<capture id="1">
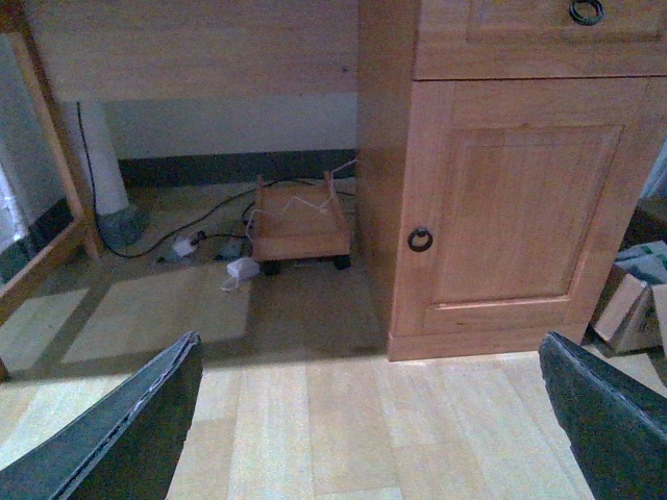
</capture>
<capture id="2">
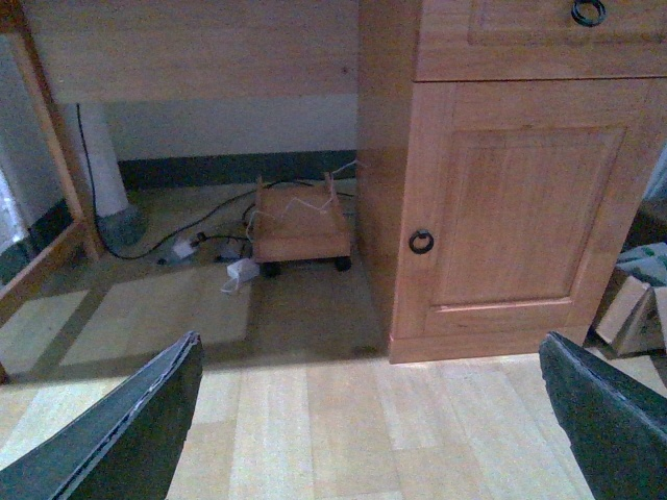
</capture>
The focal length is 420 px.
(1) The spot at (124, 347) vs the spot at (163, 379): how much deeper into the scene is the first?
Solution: about 81.8 centimetres
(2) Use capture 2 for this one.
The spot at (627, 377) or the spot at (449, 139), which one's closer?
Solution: the spot at (627, 377)
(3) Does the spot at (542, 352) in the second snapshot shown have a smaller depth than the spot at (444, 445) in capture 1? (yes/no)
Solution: yes
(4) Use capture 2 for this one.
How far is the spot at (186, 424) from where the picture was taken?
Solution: about 9.1 centimetres
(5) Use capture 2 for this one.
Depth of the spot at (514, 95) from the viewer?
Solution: about 58.8 centimetres
